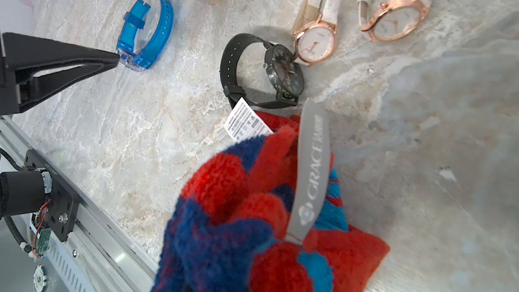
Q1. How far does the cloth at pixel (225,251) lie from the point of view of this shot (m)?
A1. 0.073 meters

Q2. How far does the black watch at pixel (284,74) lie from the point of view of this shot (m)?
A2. 0.216 meters

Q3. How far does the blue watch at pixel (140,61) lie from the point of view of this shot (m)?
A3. 0.328 meters

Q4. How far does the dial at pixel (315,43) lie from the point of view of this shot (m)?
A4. 0.211 meters

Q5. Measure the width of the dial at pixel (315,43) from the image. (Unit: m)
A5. 0.027 meters

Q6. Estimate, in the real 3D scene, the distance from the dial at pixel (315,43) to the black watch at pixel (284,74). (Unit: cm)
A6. 3.0 centimeters

